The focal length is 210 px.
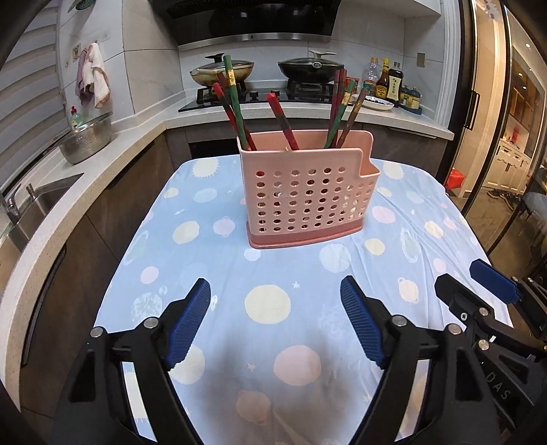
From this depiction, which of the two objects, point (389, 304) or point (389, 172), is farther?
point (389, 172)

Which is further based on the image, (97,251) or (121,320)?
(97,251)

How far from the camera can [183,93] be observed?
41.76 inches

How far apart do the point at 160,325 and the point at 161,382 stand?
29 millimetres

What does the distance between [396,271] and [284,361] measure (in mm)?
197

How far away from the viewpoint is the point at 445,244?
28.8 cm

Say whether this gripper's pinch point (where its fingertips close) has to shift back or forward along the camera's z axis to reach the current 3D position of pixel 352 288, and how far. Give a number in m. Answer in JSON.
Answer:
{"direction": "back", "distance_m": 0.029}

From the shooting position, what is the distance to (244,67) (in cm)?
77.2

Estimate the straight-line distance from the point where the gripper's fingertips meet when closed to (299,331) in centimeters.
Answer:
12.1

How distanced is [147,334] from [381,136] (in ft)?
3.089

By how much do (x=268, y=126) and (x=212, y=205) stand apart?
1.658ft

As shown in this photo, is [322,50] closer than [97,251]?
No

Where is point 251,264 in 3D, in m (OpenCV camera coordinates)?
(-0.030, 0.057, 0.277)

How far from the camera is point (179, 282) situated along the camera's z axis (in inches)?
9.98

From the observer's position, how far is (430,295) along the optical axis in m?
0.224

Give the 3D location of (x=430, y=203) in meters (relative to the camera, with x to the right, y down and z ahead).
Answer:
(0.352, -0.042, 0.376)

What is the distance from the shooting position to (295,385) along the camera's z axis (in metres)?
0.165

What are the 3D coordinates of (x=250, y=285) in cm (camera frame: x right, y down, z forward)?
(-2.9, 7.9, 25.4)

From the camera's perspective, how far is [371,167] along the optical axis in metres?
0.277

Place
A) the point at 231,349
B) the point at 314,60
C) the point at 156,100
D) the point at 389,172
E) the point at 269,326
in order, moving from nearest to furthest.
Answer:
the point at 231,349, the point at 269,326, the point at 389,172, the point at 314,60, the point at 156,100

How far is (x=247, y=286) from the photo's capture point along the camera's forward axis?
0.831ft

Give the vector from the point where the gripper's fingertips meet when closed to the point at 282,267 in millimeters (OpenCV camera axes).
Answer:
(11, 25, 144)

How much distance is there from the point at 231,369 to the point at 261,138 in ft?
0.881

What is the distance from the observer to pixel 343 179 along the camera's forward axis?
0.794 ft

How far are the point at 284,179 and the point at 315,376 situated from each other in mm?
215

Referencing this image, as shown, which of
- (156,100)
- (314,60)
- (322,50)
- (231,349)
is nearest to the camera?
(231,349)

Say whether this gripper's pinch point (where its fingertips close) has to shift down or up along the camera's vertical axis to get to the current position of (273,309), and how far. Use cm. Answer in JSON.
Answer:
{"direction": "down", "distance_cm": 6.7}
